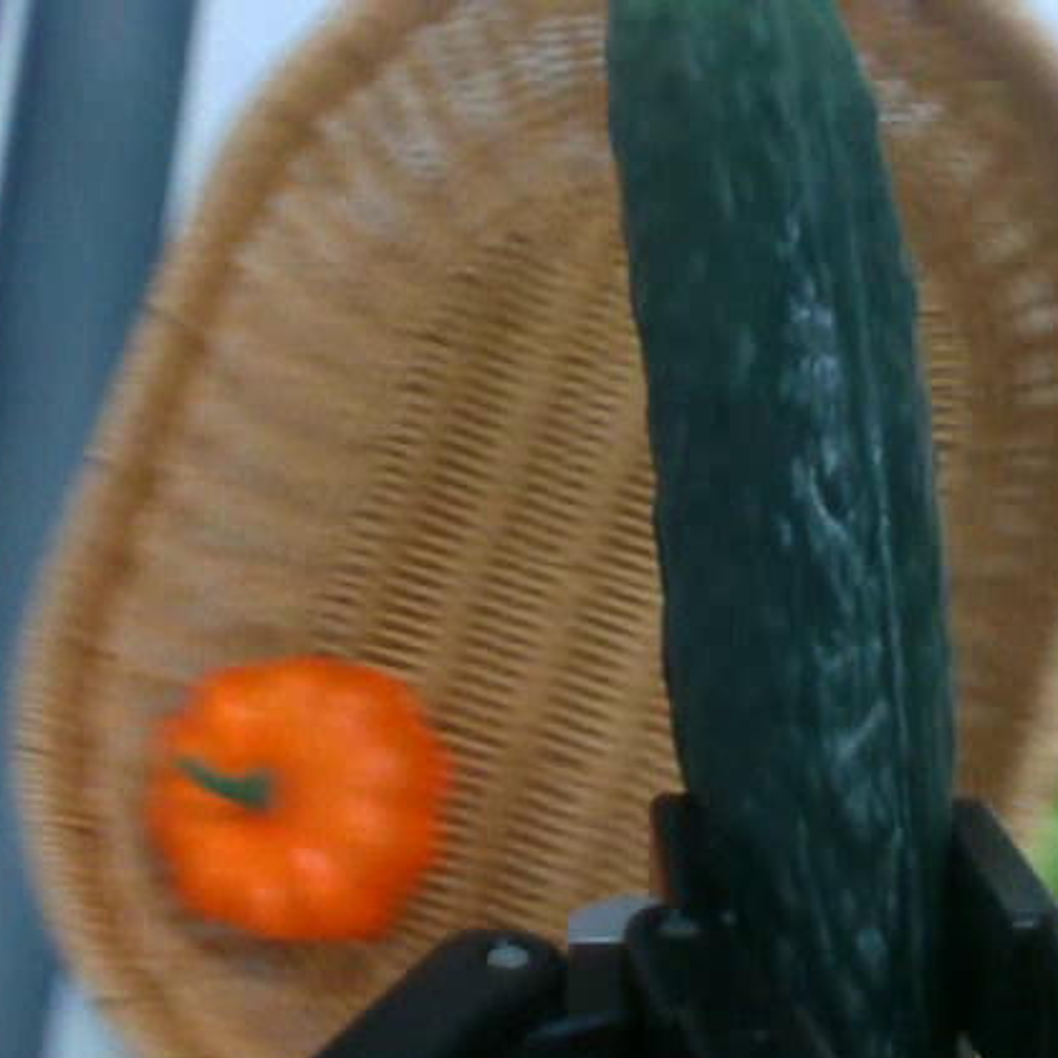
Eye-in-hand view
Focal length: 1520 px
<question>Tell me how wide the pumpkin is. [cm] Format: JSON</question>
<answer>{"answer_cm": 8.2}</answer>
<question>Any idea how far the basket located at x=420, y=455 is from the cucumber located at x=799, y=556? [cm] Format: JSON</question>
<answer>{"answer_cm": 33.4}</answer>
<question>Camera-to-basket range? [cm] Format: JSON</question>
<answer>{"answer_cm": 47.6}</answer>
